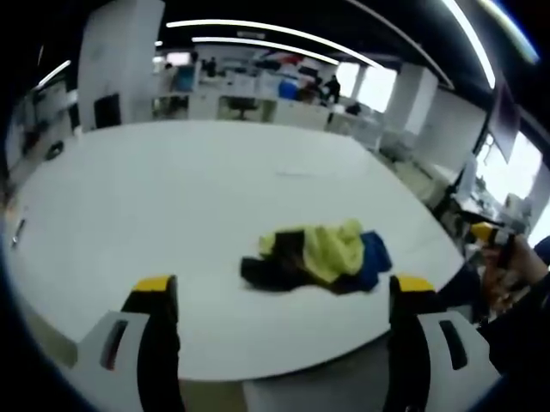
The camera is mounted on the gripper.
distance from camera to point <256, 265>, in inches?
Roughly 13.2 inches

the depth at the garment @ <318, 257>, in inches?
Roughly 14.8 inches

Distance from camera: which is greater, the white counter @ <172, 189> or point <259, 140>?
Point <259, 140>

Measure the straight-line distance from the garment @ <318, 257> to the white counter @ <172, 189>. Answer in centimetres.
Roughly 44.6 centimetres

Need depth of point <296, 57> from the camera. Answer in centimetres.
Roughly 509.9 centimetres

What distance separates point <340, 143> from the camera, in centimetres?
Roughly 111.8 centimetres

